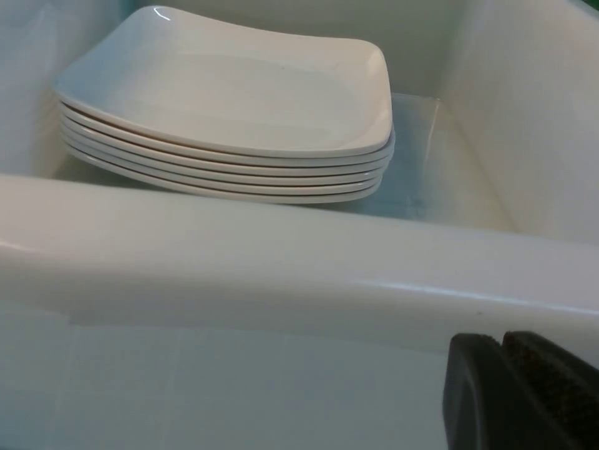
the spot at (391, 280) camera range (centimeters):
13
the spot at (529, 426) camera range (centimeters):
9
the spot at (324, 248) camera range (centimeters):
14
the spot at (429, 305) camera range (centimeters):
13
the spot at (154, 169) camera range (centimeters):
36
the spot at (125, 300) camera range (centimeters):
13
